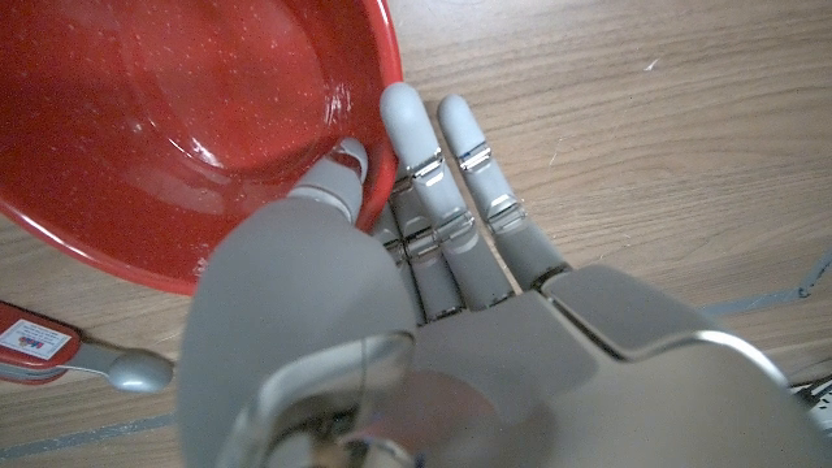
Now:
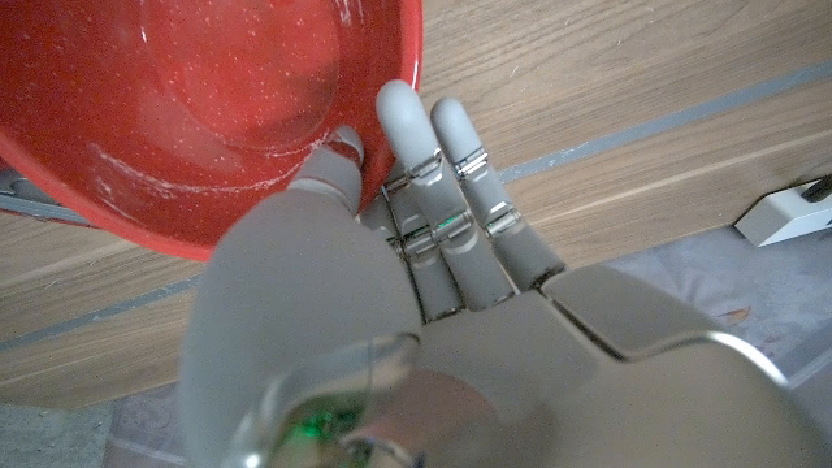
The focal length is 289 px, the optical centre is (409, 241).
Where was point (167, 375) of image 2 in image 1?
out of view
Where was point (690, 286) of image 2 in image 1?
out of view
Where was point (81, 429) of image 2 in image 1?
out of view
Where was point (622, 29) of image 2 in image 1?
[602, 247]
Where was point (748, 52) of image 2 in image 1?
[712, 277]
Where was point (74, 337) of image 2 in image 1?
out of view
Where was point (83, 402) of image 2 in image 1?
out of view
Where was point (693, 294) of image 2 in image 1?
out of view
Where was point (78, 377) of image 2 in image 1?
out of view
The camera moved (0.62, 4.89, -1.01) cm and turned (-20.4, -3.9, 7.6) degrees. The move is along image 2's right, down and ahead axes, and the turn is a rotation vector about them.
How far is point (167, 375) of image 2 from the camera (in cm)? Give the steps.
In image 1: out of view, so can't triangulate
Depth by eye ≈ 54.9 cm
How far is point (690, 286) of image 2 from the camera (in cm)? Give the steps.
In image 1: out of view, so can't triangulate
Depth by eye ≈ 43.7 cm
